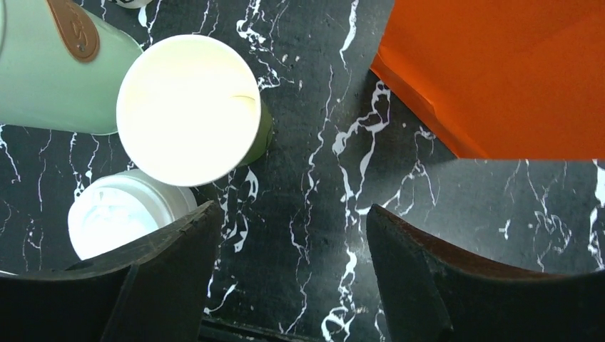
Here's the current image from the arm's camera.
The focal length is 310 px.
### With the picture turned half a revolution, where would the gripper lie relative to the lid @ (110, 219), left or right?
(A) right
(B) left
B

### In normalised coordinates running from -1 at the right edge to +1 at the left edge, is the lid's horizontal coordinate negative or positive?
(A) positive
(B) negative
A

